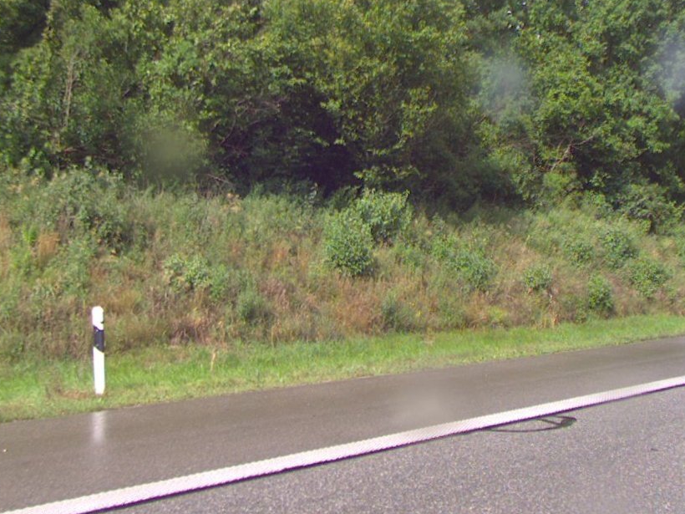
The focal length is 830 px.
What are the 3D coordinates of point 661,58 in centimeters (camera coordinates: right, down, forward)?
(1234, -743, 3387)

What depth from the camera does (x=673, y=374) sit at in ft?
36.4

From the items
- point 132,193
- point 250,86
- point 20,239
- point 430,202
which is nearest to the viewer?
point 20,239

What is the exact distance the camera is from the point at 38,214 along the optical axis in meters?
14.3

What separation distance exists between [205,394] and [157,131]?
33.8 ft

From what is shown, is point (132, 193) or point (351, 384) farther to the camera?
point (132, 193)

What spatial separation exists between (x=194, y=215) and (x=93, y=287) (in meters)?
3.10

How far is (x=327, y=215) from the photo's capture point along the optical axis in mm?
19446

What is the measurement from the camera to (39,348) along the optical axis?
11.2 meters

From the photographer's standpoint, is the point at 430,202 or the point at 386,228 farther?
the point at 430,202

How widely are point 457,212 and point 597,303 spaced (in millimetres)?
4301

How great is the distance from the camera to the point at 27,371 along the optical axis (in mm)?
10646

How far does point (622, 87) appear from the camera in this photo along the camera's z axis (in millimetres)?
31705

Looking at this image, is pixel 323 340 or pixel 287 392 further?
pixel 323 340

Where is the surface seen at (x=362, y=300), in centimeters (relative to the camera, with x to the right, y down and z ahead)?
(37, 82, 1642)

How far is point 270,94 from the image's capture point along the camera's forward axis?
765 inches

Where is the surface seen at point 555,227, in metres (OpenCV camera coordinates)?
(6.50, -0.87, 26.38)

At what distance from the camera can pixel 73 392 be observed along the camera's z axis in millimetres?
8800

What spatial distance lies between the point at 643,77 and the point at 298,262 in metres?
22.6

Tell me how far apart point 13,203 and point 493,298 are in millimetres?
10921

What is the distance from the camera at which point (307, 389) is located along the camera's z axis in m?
9.50

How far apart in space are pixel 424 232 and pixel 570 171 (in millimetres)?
11648

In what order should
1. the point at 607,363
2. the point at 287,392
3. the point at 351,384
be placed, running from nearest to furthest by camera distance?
the point at 287,392
the point at 351,384
the point at 607,363
